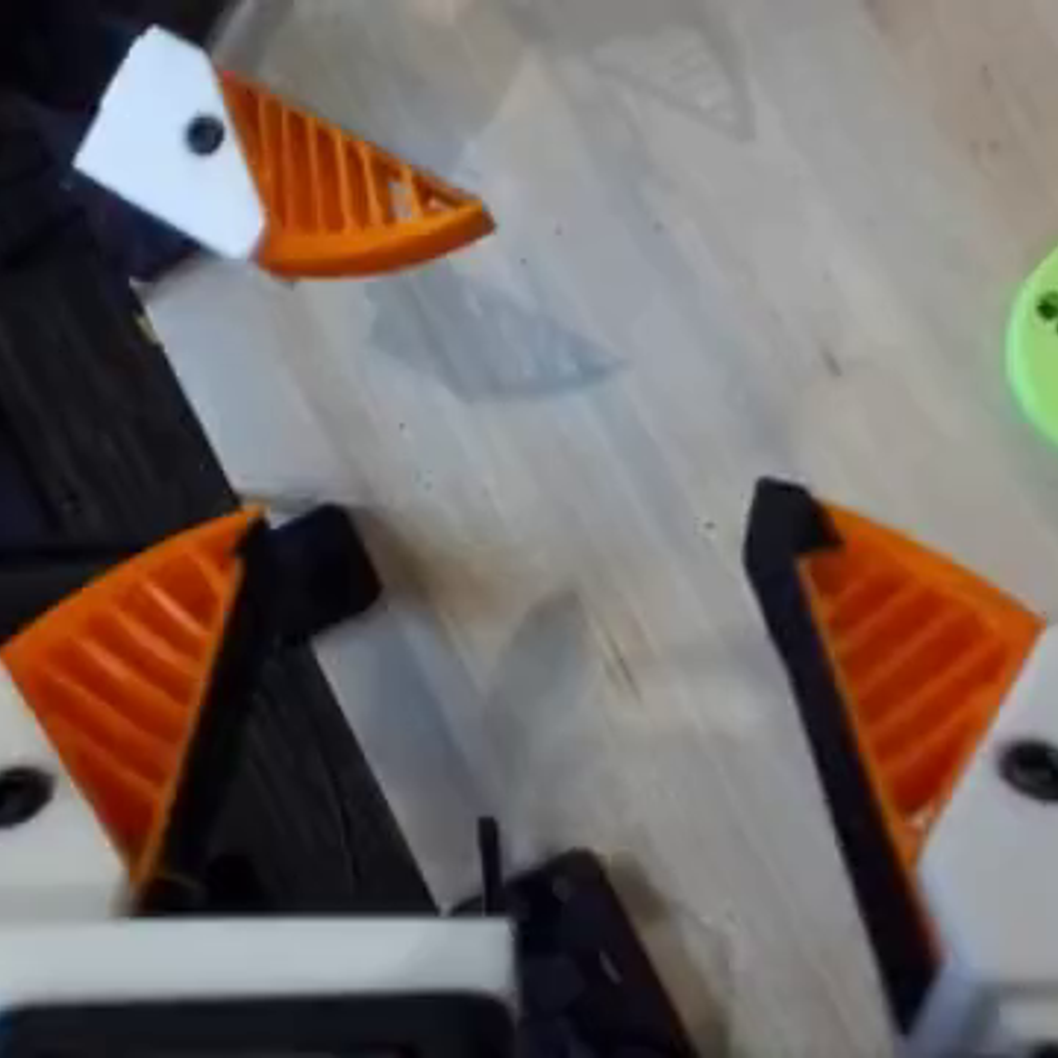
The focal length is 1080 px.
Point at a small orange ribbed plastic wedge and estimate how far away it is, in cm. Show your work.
Position in the image: (368, 218)
Endpoints: (293, 276), (362, 143)
Apparent span = sqrt((362 - 293)^2 + (276 - 143)^2) = 150 px
True span ≈ 3.9 cm
Depth = focal length * true span / apparent span = 1080 * 3.9 / 150 = 28.1 cm
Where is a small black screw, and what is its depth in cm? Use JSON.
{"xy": [1041, 768], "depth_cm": 12.5}
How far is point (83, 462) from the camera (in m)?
1.515
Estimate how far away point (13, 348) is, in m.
1.556
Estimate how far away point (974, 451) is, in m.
0.401
